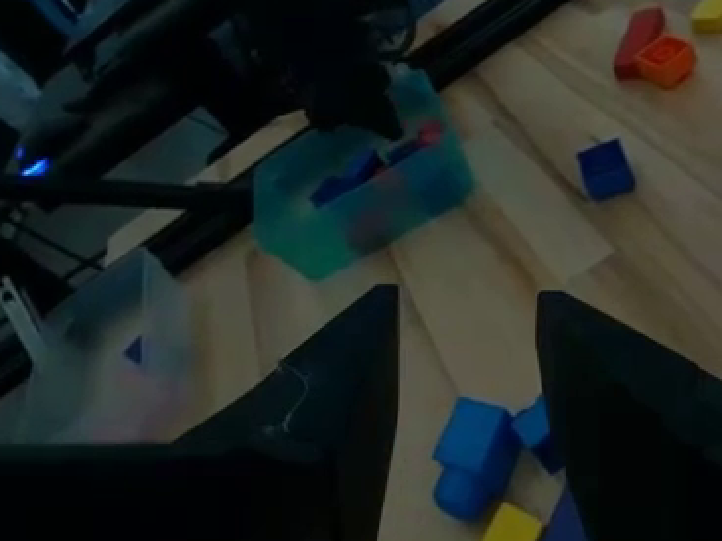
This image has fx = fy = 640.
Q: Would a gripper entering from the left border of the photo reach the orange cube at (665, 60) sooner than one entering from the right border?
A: No.
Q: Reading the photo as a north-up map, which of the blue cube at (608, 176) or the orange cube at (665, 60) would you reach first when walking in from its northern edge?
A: The orange cube.
